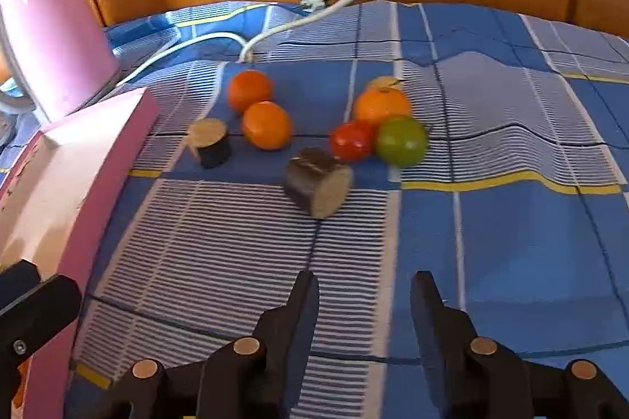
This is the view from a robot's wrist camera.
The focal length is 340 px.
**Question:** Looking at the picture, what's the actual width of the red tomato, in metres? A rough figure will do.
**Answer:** About 0.03 meters.

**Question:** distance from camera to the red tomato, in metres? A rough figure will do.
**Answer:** About 0.22 meters.

